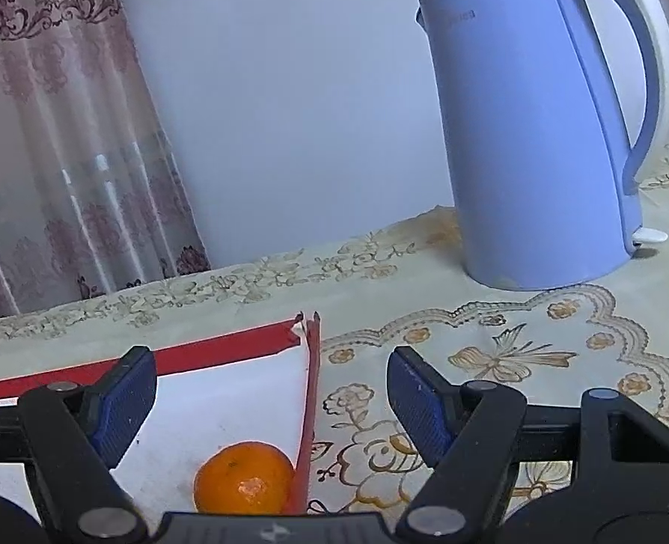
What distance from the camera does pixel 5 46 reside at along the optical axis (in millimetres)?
1000

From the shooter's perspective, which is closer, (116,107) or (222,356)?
(222,356)

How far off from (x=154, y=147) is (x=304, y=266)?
2.985 ft

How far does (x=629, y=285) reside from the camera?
1.142 ft

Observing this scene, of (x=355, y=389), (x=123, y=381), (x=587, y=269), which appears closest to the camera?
(x=123, y=381)

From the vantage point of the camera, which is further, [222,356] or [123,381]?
[222,356]

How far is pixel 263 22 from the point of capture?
3.545ft

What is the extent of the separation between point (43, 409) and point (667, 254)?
1.355 feet

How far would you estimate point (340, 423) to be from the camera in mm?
306

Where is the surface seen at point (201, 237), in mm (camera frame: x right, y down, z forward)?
(-338, -86, 1405)

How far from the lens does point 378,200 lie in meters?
1.14

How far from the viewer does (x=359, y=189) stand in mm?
1145

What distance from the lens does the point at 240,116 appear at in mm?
1204

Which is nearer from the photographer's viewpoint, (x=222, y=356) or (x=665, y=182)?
(x=222, y=356)

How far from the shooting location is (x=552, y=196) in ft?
1.20

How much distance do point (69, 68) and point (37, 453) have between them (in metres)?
1.32

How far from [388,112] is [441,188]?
0.589ft

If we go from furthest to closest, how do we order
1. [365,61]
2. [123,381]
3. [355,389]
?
[365,61] > [355,389] > [123,381]

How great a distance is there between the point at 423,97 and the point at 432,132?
0.07 m

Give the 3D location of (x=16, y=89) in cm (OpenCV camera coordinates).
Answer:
(-68.5, -39.0, 103.1)

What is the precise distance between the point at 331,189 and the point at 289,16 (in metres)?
0.37

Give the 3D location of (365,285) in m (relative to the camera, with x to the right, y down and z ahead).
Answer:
(0.027, 0.012, 0.486)

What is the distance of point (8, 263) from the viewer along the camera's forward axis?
3.277 ft
